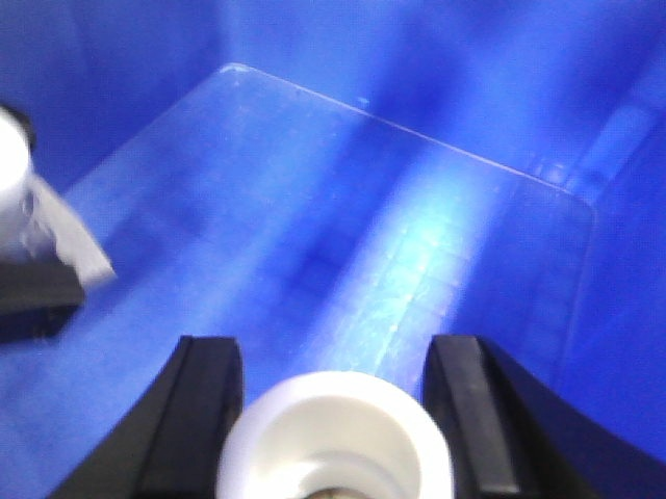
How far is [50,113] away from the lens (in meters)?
0.288

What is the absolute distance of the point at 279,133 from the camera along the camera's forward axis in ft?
1.240

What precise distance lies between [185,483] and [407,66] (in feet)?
1.084

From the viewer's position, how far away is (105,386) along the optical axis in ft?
0.865

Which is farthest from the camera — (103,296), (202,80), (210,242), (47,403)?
(202,80)

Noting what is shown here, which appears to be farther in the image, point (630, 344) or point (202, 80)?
point (202, 80)

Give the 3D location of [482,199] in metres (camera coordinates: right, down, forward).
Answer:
(0.100, -0.023, 0.351)

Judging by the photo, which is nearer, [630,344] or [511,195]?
[630,344]

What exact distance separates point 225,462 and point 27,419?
0.709 feet

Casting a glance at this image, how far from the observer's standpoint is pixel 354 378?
9.6 cm

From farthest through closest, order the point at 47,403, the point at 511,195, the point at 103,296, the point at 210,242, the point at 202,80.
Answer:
the point at 202,80 → the point at 511,195 → the point at 210,242 → the point at 103,296 → the point at 47,403

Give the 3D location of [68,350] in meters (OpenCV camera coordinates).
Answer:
(-0.134, 0.059, 0.267)

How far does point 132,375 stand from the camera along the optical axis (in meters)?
0.265

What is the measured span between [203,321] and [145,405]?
204 mm

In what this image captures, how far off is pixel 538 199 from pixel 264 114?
20.1 centimetres

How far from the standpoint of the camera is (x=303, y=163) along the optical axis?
0.363 meters

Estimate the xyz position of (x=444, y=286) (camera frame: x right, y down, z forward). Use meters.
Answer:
(0.068, 0.032, 0.321)

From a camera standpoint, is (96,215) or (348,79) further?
(348,79)

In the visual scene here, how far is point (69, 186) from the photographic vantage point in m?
0.325

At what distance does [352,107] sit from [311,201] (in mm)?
93

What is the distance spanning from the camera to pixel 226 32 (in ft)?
1.304

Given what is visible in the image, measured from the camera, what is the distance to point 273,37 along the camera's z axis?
1.287ft

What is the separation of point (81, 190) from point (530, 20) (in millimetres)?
289
